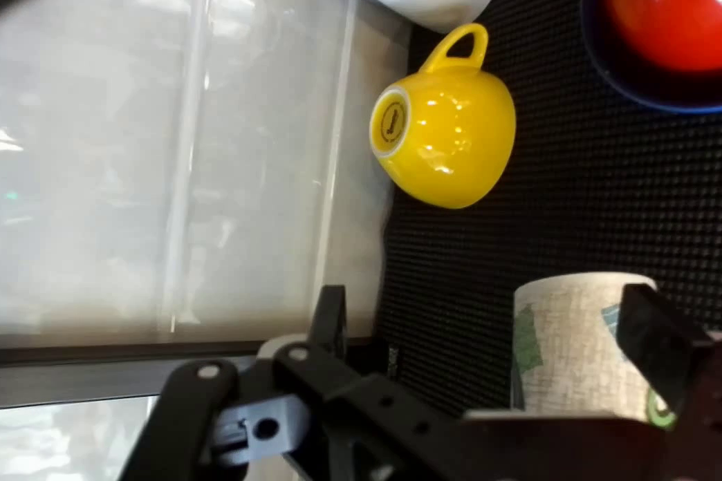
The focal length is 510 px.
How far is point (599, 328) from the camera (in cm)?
19.3
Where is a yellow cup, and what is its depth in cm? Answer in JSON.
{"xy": [456, 135], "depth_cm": 29.5}
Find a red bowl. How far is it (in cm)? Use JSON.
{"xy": [708, 25], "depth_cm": 18.2}
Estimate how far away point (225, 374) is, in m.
0.104
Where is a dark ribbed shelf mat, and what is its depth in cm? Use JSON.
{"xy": [632, 191], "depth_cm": 24.1}
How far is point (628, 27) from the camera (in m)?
0.207
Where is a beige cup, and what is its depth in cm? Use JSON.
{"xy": [577, 343], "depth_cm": 19.4}
